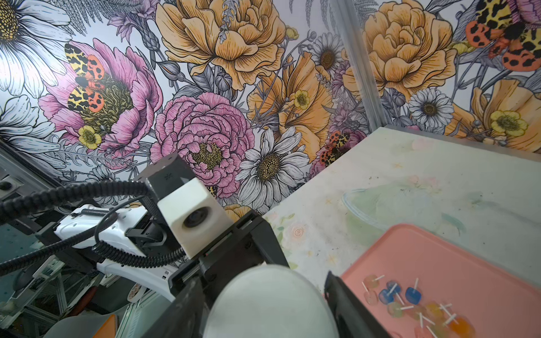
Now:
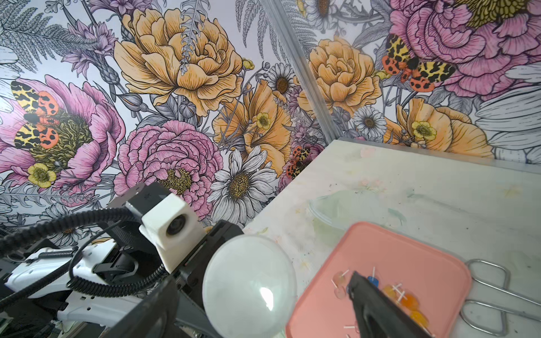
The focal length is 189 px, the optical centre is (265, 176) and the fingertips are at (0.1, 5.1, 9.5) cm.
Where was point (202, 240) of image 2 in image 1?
[227, 230]
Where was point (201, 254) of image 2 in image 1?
[224, 248]
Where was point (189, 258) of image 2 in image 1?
[211, 248]
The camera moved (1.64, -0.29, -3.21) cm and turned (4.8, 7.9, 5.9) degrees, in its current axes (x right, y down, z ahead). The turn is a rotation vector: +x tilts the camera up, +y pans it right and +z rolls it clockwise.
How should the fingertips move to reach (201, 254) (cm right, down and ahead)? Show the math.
Same point in image 1: (224, 248)
Lens distortion: small, but non-square pixels can throw off triangulation
Depth by eye ≈ 19.1 cm
Right of the camera ≈ -6.4 cm
Down from the camera ≈ 7.3 cm
Offset = (right, down, depth) − fingertips = (-6.4, 7.3, 19.1) − (0.1, 5.1, 9.5) = (-6.5, 2.2, 9.6) cm
Is that point where the fingertips would close? no
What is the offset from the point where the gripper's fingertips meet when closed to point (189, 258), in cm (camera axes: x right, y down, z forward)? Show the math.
Same point in image 1: (211, 248)
Lens distortion: small, but non-square pixels can throw off triangulation
Depth by eye ≈ 19.3 cm
Right of the camera ≈ -7.7 cm
Down from the camera ≈ 7.8 cm
Offset = (right, down, depth) − fingertips = (-7.7, 7.8, 19.3) − (0.1, 5.1, 9.5) = (-7.8, 2.7, 9.8) cm
Is that point where the fingertips would close? no
